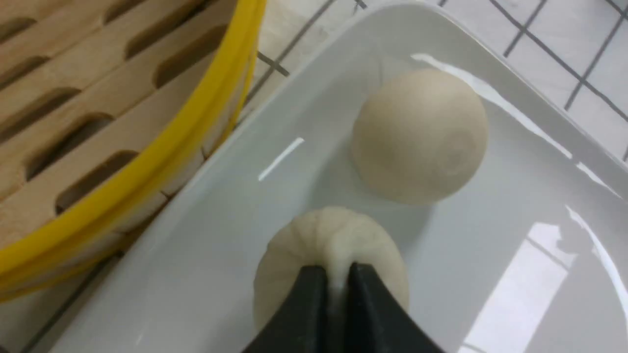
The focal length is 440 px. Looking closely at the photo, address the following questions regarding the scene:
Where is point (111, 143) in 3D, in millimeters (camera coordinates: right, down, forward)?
(-66, -12, 143)

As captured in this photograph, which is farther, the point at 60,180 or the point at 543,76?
the point at 543,76

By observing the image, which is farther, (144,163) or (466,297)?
(466,297)

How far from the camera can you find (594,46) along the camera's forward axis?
0.746ft

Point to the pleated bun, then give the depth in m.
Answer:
(328, 235), 0.115 m

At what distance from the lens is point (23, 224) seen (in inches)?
5.23

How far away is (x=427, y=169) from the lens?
0.489 feet

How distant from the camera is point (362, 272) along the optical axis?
0.355 feet

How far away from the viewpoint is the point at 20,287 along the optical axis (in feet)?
0.429

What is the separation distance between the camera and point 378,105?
0.534 ft

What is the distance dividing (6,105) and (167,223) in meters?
0.061

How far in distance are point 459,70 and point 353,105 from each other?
0.190ft

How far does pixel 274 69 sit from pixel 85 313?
117mm

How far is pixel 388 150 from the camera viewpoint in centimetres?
15.5

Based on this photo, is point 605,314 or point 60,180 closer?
point 60,180

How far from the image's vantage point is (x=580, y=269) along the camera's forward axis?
0.666 feet

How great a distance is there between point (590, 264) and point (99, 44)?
222mm

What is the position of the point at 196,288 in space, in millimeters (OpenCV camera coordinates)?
(-43, 38, 160)
